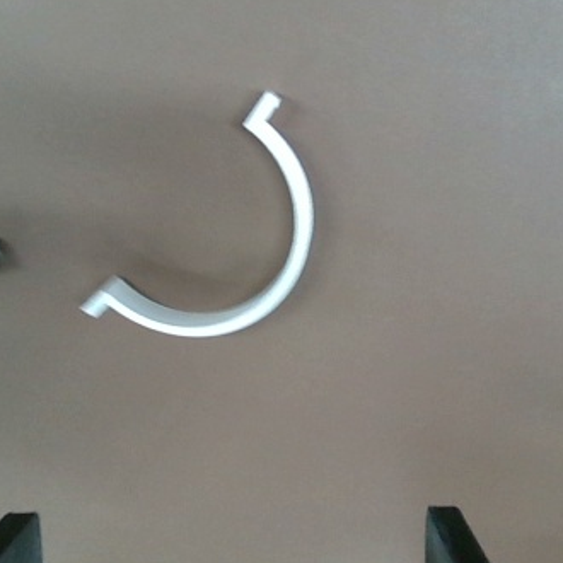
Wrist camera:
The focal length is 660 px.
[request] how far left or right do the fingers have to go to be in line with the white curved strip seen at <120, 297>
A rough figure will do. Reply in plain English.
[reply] The side offset from the fingertips to the white curved strip seen at <120, 297> works out to 0.10 m left.
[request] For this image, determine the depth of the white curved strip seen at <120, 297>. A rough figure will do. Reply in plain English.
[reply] The white curved strip seen at <120, 297> appears at a camera distance of 0.46 m.
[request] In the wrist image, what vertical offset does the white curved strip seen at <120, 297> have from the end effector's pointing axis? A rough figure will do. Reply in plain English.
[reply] Viewed through the wrist-mounted camera, the white curved strip seen at <120, 297> is displaced vertically from the gripper's boresight by 0.02 m up.
